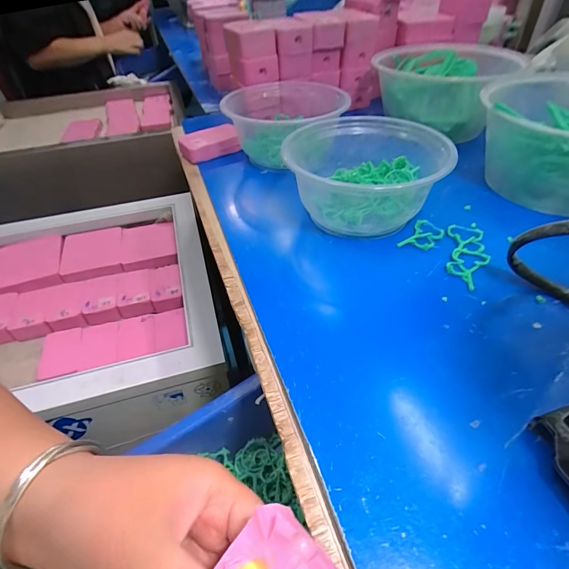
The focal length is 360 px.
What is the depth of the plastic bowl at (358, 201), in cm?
31.4
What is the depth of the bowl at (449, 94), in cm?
44.5
